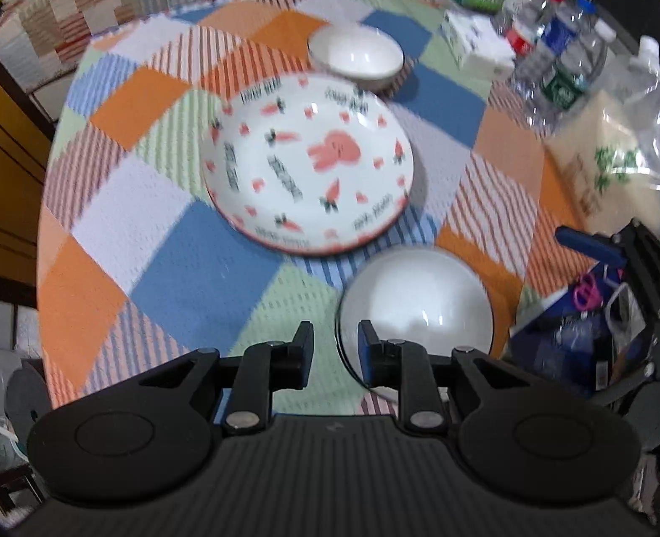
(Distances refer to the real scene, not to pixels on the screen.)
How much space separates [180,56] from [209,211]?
279mm

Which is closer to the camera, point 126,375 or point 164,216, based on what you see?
point 126,375

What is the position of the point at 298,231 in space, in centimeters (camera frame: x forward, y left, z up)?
(27.0, 2.7, 3.2)

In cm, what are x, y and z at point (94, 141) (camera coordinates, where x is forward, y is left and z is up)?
(29.9, 31.0, 16.2)

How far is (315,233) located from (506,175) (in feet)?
0.91

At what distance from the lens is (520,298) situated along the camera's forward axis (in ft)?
1.03

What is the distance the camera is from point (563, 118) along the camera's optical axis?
1.102 feet

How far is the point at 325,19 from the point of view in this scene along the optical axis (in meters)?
0.40

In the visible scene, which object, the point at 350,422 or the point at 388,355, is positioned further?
the point at 388,355

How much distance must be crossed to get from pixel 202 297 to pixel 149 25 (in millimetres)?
515

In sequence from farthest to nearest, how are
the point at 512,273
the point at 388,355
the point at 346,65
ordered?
the point at 346,65
the point at 512,273
the point at 388,355

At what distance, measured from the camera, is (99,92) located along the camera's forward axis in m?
0.32

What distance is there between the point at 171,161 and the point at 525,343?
447 millimetres

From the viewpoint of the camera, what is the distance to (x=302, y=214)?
0.28 m

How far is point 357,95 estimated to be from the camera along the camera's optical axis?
0.30 m

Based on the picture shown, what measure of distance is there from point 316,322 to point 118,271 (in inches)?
8.19

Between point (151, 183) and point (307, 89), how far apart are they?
19.8cm

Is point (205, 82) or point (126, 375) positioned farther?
point (205, 82)

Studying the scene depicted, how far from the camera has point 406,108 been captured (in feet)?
1.19

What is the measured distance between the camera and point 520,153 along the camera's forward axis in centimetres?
37.2

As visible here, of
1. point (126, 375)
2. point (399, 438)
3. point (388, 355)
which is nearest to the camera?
point (399, 438)

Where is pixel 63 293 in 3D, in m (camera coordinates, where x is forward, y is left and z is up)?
(0.253, 0.293, -0.031)

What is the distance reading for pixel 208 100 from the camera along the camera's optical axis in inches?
13.09
